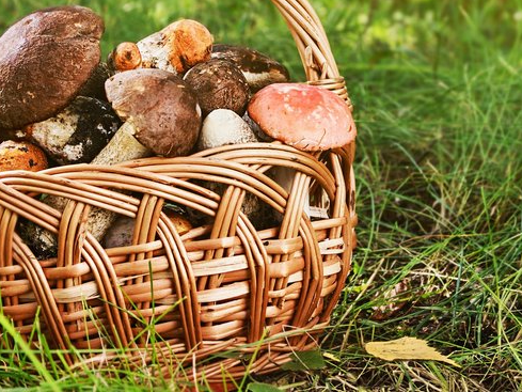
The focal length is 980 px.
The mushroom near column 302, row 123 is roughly 7.8cm across.
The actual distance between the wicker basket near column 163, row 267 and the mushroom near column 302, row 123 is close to 15.1cm.
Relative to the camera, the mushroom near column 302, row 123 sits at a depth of 74.5cm.
